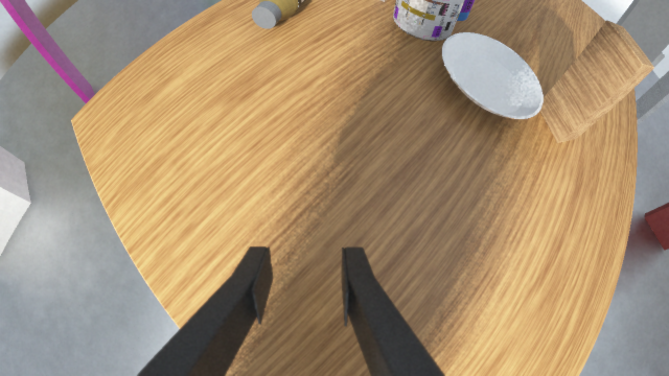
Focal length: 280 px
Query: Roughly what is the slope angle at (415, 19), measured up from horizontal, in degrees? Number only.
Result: 90
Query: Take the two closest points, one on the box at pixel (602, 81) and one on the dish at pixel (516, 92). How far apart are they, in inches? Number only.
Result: 0.2
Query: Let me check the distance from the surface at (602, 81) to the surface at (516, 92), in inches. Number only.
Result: 4.0
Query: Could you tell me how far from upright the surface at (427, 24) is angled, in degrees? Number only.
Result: 0
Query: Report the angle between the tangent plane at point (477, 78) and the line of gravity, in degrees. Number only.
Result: 90
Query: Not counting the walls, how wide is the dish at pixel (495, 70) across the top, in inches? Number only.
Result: 4.6
